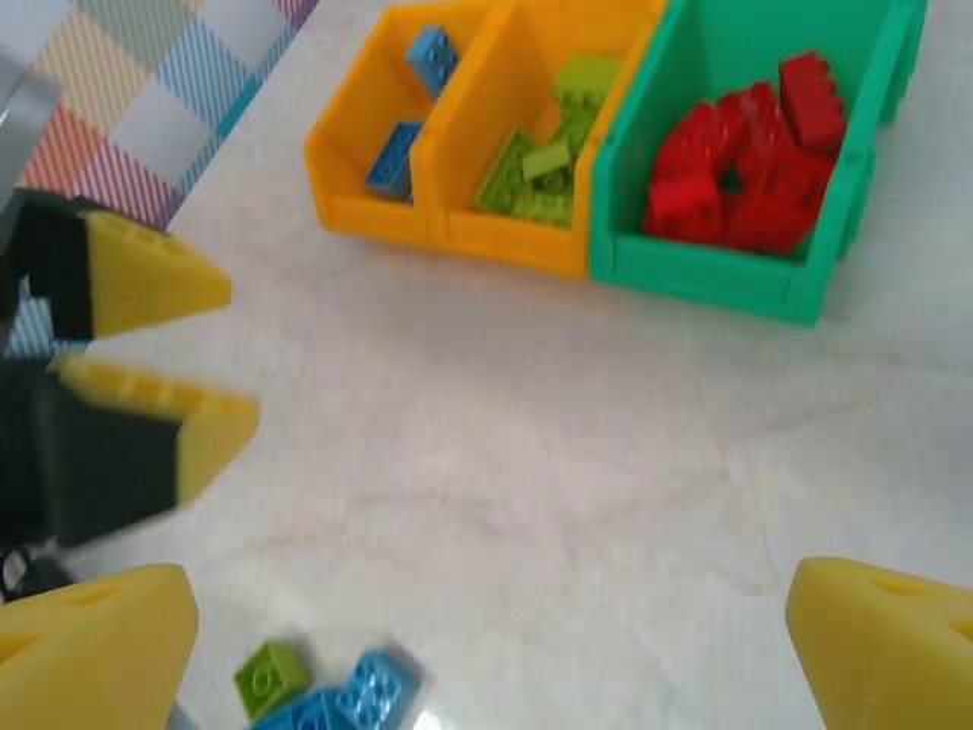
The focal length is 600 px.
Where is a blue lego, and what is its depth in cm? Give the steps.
Pixel: (434, 60)
Endpoints: (415, 72), (453, 48)
Size in the image = √((453 - 415)² + (72 - 48)²) = 45 px
Real size ≈ 3.6 cm
Depth = focal length · real size / size in the image = 600 · 3.6 / 45 = 48.0 cm
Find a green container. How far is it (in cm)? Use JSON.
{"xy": [715, 46], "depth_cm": 35.7}
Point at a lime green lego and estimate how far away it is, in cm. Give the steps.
Pixel: (275, 676)
Endpoints: (256, 652), (283, 703)
Size in the image = √((283 - 256)² + (703 - 652)²) = 58 px
Real size ≈ 3.4 cm
Depth = focal length · real size / size in the image = 600 · 3.4 / 58 = 35.2 cm
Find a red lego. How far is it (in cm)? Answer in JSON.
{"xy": [809, 92], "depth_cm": 32.3}
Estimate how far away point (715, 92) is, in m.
0.382
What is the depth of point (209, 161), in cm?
73.1
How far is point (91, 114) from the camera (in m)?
0.622
